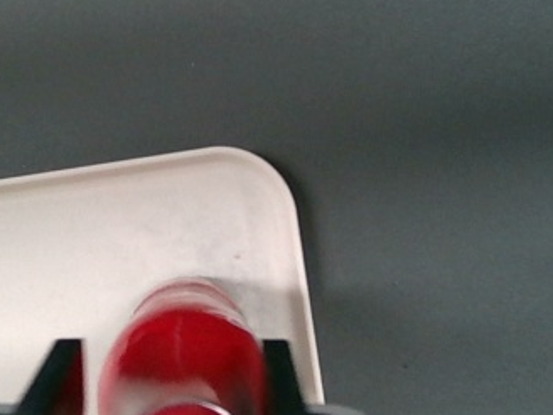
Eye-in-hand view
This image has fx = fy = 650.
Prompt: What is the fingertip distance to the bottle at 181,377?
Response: 17 millimeters

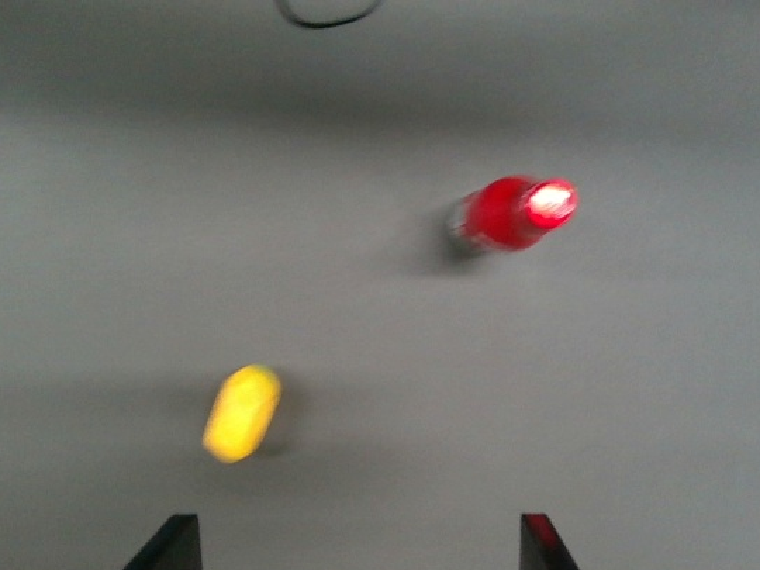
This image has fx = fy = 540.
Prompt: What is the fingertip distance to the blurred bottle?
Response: 227 millimeters

